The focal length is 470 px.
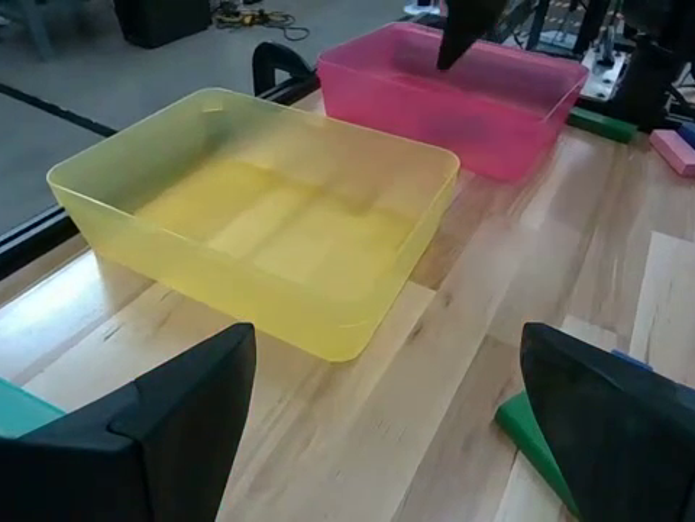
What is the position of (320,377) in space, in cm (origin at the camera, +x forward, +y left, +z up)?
(29.2, 1.7, -7.3)

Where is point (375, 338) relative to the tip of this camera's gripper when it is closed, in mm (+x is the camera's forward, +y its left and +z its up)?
(206, -8, -32)

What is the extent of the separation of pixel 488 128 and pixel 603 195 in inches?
5.14

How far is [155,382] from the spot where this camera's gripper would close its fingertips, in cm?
5.4

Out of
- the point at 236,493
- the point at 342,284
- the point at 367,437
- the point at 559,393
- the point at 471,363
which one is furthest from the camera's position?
the point at 342,284

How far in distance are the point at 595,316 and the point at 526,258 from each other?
0.227ft

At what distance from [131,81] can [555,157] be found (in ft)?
9.718

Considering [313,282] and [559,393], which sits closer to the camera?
[559,393]

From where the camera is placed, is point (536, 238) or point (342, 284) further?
point (536, 238)

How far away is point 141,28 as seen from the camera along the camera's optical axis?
3103mm

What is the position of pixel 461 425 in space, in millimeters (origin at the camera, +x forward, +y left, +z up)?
(271, -66, -96)

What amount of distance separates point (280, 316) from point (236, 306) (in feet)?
0.123

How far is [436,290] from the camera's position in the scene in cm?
35.0

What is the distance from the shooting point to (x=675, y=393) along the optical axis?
0.234 feet

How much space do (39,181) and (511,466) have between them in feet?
7.751

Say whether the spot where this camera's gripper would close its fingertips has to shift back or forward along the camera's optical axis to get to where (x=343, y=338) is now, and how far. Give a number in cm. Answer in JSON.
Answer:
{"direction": "forward", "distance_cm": 17.1}

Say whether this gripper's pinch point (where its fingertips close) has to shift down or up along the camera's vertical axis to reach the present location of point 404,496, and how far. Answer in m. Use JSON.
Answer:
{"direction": "down", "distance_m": 0.102}

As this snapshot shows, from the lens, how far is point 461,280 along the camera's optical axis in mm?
358

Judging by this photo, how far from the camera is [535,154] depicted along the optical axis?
446 mm

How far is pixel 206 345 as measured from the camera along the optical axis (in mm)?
91

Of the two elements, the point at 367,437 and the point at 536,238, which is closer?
the point at 367,437

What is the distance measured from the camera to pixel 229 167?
1.511ft

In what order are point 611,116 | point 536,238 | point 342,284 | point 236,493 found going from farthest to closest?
point 611,116 > point 536,238 > point 342,284 > point 236,493

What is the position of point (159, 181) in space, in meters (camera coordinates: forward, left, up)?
(0.427, 0.170, 0.072)

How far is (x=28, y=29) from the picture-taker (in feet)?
9.766

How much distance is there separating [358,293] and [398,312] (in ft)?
0.108

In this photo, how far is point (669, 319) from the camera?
0.332m
